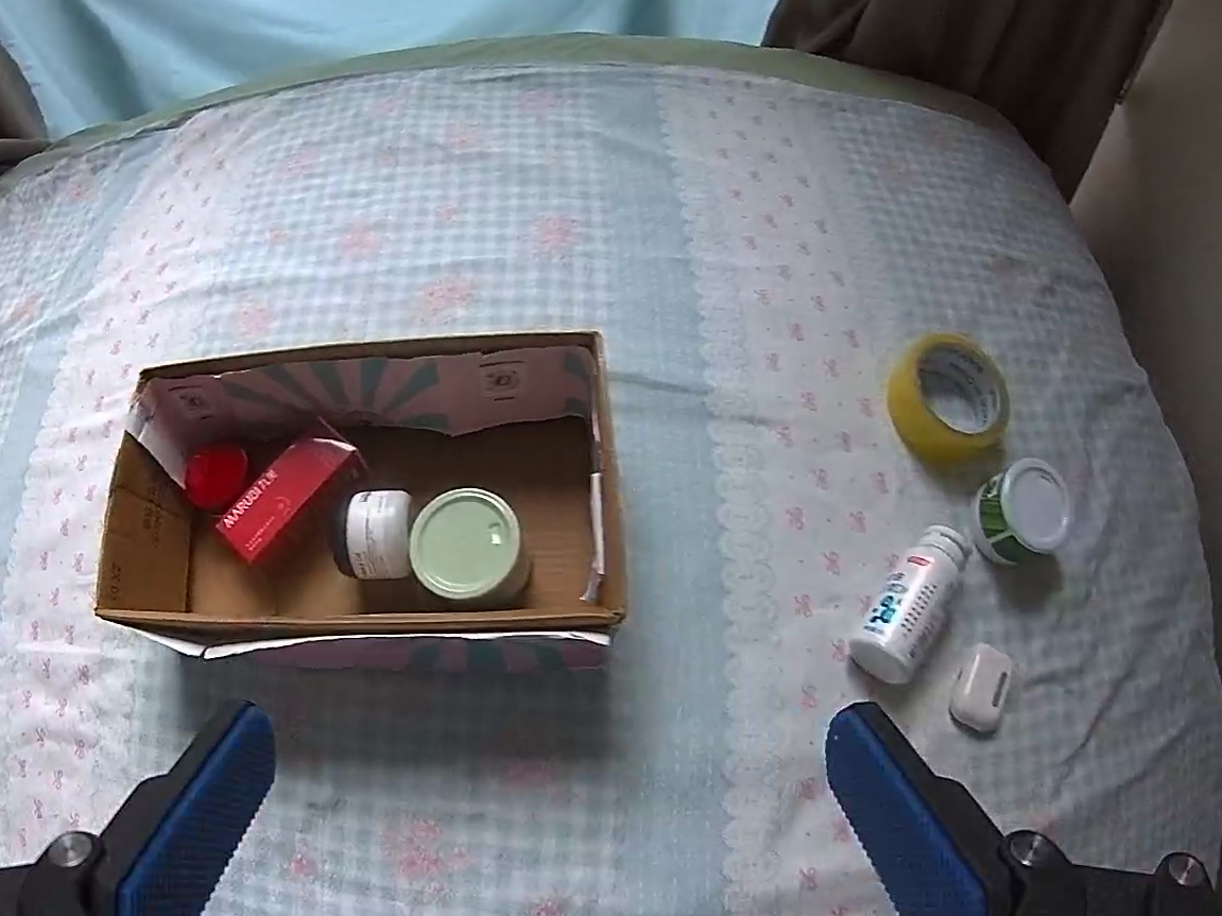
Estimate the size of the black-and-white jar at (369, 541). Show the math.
True span ≈ 5.4 cm
Edge pixels: (369, 490), (369, 580)
Span in pixels = 580 − 490 = 90 px
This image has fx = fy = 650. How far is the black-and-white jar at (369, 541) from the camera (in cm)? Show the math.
Distance = focal length × true span ÷ span in pixels = 650 × 5.4 ÷ 90 = 39.0 cm
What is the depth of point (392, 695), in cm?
39.7
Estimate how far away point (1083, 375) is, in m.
0.435
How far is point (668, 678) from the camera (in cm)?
39.6
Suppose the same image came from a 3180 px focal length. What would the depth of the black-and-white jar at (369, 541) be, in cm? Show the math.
Distance = focal length × true span ÷ span in pixels = 3180 × 5.4 ÷ 90 = 190.8 cm
